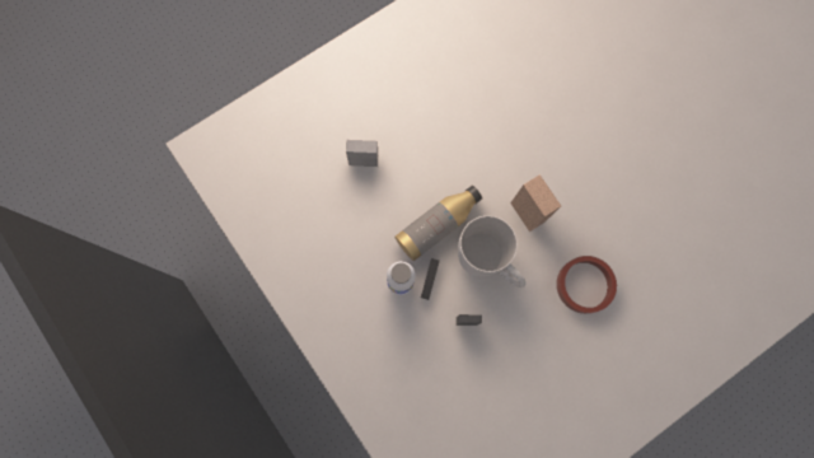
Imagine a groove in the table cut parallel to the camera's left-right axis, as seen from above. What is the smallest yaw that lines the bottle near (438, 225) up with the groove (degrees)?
38 degrees
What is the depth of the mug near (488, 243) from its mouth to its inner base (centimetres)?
9.9 centimetres
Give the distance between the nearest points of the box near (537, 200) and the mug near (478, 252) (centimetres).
4.9 centimetres
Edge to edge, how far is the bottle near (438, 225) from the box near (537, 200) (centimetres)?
5.0 centimetres
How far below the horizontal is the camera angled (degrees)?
78 degrees
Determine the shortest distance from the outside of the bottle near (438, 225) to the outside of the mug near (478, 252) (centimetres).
1.7 centimetres
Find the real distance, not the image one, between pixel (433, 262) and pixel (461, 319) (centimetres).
11.0 centimetres
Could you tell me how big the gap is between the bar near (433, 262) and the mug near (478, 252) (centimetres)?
3.0 centimetres
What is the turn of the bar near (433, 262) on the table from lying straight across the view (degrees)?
74 degrees
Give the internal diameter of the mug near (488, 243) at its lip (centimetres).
8.4 centimetres
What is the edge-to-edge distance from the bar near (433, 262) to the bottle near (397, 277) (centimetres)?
1.6 centimetres
